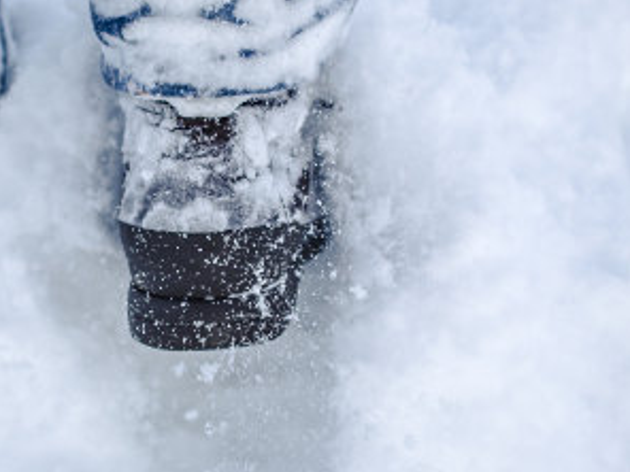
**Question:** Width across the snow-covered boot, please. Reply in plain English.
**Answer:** roughly 9.9 cm

